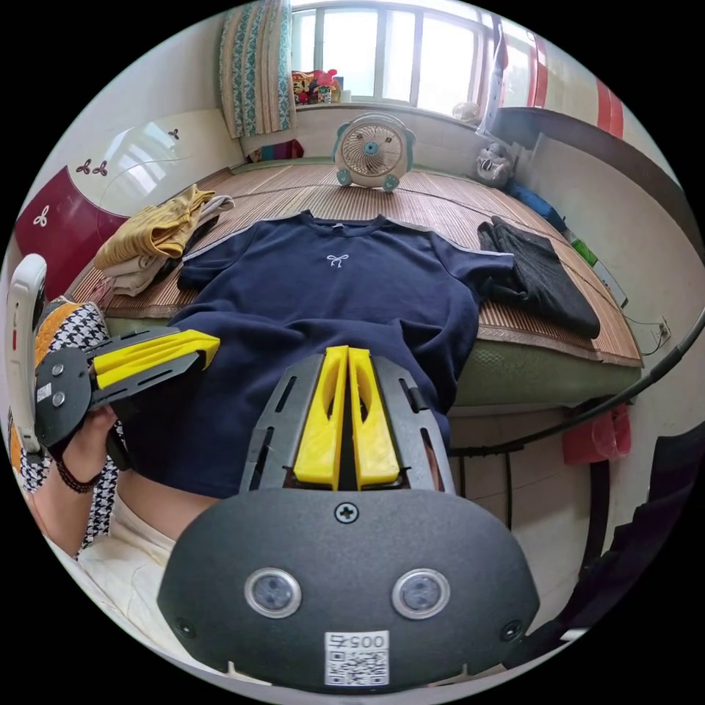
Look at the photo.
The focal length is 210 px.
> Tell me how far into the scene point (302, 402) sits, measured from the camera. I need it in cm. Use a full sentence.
The distance between the lens and point (302, 402) is 8.3 centimeters.
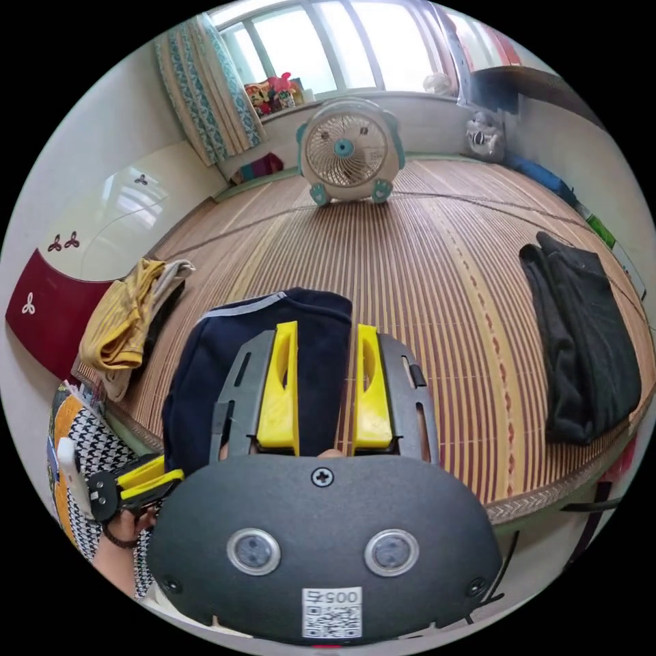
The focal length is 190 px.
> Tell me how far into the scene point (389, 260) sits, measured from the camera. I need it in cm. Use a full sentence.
The distance between the lens and point (389, 260) is 34.9 centimeters.
